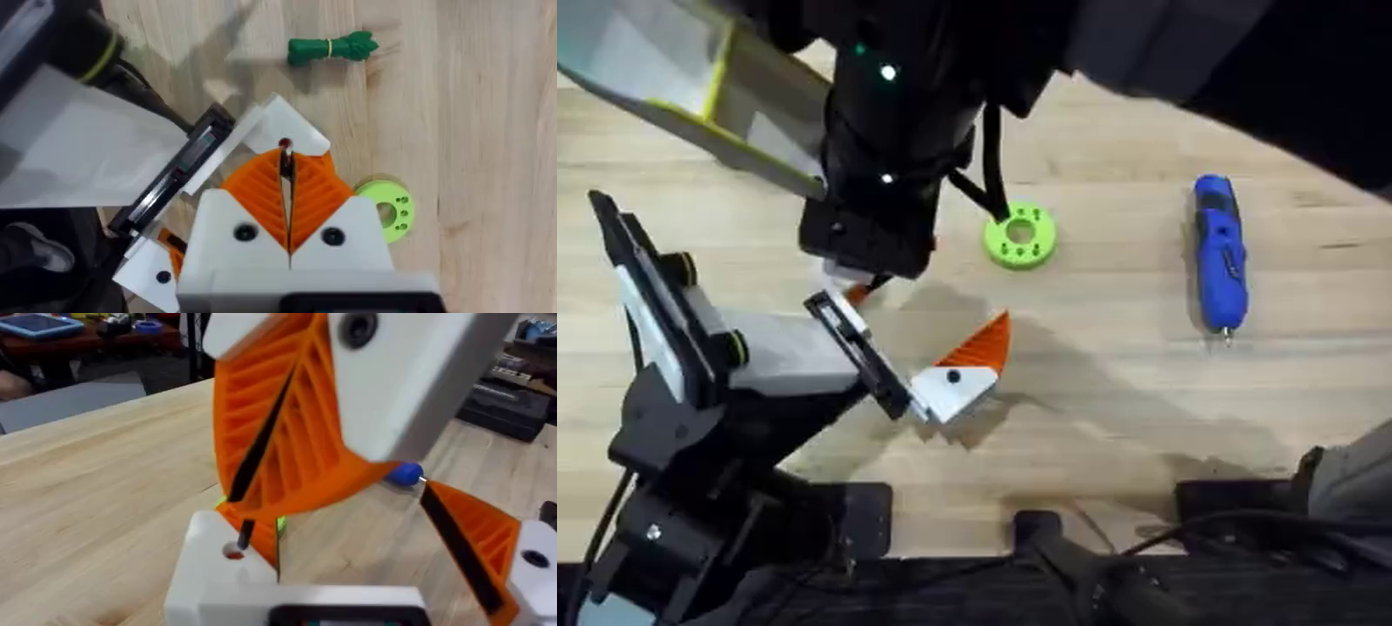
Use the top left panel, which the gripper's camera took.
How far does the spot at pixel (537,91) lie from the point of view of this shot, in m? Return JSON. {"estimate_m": 0.409}
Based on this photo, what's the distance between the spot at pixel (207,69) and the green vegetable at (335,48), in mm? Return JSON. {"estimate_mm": 149}
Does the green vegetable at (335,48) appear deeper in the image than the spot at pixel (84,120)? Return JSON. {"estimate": true}
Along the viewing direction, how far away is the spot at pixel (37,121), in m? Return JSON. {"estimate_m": 0.111}
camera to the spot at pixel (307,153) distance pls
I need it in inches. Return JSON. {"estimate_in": 8.7}
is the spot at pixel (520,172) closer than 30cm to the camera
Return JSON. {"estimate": false}
